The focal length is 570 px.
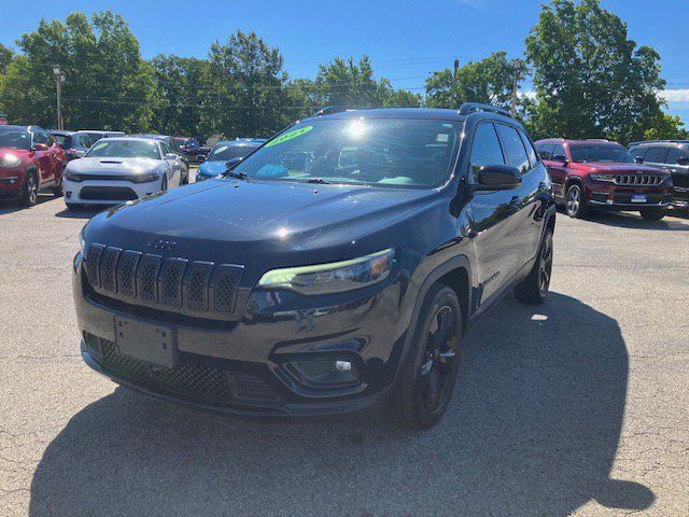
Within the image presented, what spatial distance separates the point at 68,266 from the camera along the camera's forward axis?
6480 millimetres

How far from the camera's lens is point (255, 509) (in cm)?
232

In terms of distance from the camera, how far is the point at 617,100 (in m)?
36.1

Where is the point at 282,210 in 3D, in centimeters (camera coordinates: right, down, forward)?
(-30, -23, 274)

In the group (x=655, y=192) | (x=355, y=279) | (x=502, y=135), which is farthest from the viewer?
(x=655, y=192)

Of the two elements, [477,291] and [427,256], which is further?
[477,291]

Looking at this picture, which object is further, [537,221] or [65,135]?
[65,135]

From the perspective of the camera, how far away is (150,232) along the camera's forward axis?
2.55 m

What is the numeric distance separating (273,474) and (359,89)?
223ft

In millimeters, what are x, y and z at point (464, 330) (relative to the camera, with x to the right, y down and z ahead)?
(701, 418, 3312)

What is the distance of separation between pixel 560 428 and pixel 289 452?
1.47 meters

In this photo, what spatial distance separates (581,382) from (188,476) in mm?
2525

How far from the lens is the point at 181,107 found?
70125mm

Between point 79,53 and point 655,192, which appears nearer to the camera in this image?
point 655,192

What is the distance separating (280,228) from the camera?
8.18ft

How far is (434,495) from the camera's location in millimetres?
2441

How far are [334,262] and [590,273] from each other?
563 cm

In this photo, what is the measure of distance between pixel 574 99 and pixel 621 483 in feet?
124

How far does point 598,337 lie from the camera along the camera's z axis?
4.60m

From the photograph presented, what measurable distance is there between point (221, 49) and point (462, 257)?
200 ft

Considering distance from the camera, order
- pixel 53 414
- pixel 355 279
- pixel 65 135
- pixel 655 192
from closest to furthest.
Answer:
pixel 355 279 → pixel 53 414 → pixel 655 192 → pixel 65 135

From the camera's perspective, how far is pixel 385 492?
2459mm

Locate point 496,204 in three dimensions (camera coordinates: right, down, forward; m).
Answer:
(1.01, -0.36, 3.76)
